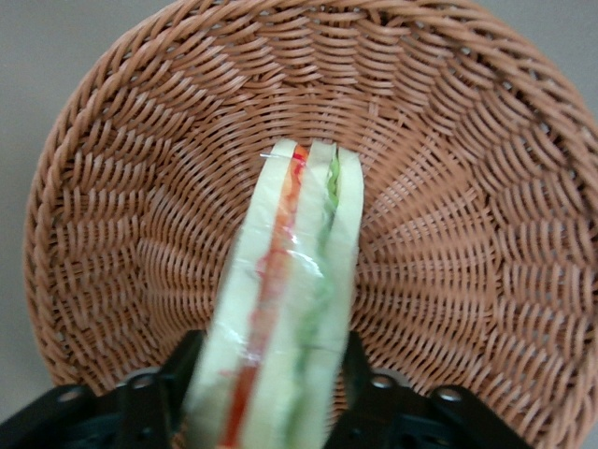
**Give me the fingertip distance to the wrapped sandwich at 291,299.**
46 millimeters

